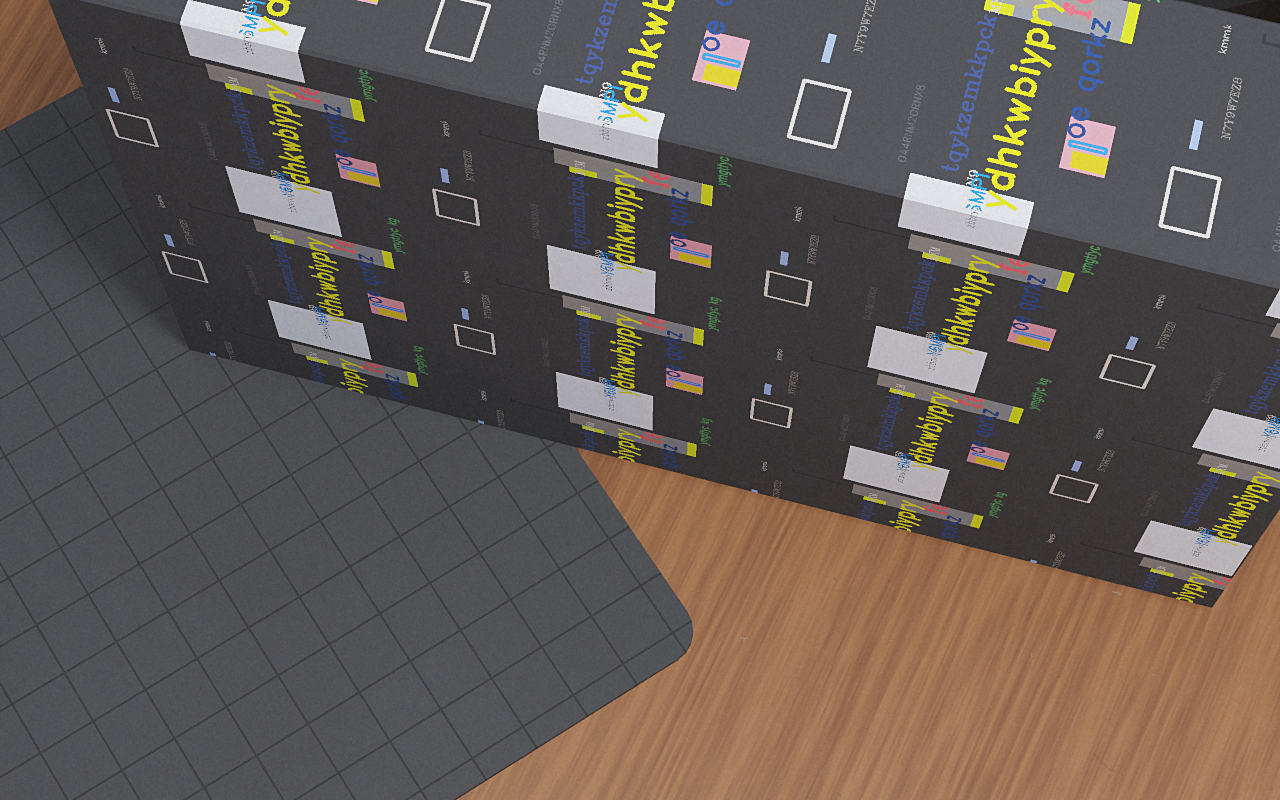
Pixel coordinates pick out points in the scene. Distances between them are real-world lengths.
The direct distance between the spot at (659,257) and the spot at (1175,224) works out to 0.121 m.
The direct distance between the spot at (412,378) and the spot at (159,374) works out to 0.076 m.
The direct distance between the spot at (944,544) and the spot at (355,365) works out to 0.167 m.
